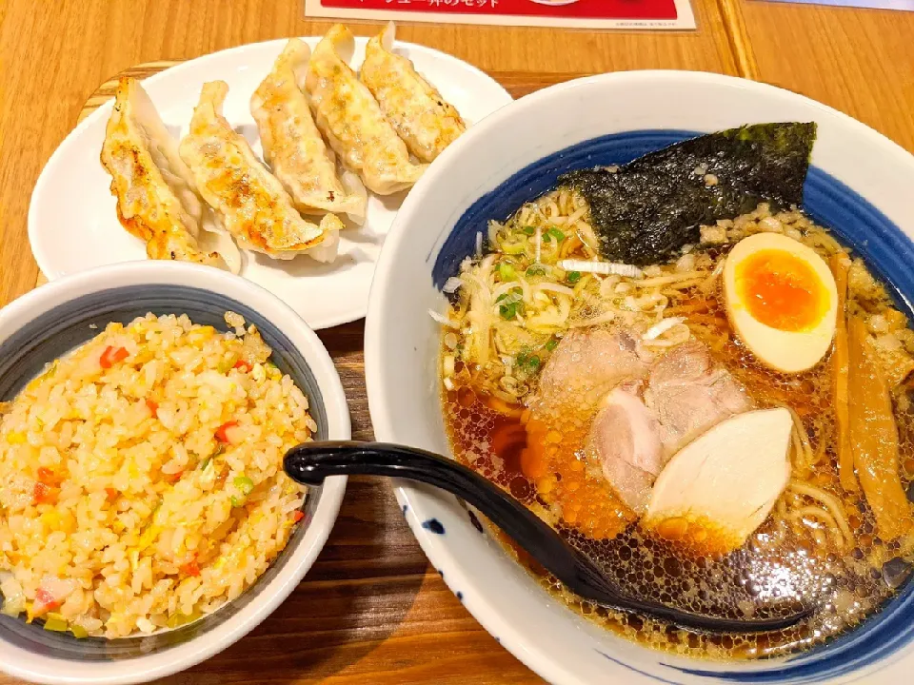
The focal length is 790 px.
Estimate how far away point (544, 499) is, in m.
0.260
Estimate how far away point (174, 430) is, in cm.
25.9
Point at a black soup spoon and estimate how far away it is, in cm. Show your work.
Pixel: (508, 521)
Edges: (299, 445), (794, 624)
Apparent size = sqrt((794 - 299)^2 + (624 - 445)^2) = 526 px
Real size: about 14.4 cm
Distance from the camera = focal length * real size / apparent size = 790 * 14.4 / 526 = 21.6 cm
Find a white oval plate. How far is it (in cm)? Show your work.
Pixel: (177, 90)
Edges: (29, 212), (508, 102)
Apparent size = sqrt((508 - 29)^2 + (212 - 102)^2) = 491 px
Real size: about 22.0 cm
Distance from the camera = focal length * real size / apparent size = 790 * 22.0 / 491 = 35.4 cm
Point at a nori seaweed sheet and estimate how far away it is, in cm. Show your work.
Pixel: (685, 195)
Edges: (591, 222), (814, 140)
Apparent size = sqrt((814 - 591)^2 + (222 - 140)^2) = 238 px
Real size: about 8.9 cm
Distance from the camera = focal length * real size / apparent size = 790 * 8.9 / 238 = 29.5 cm
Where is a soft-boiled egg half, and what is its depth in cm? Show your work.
Pixel: (781, 301)
Edges: (753, 235), (808, 367)
Apparent size = sqrt((808 - 753)^2 + (367 - 235)^2) = 143 px
Real size: about 5.2 cm
Distance from the camera = focal length * real size / apparent size = 790 * 5.2 / 143 = 28.7 cm
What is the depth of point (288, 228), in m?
0.336
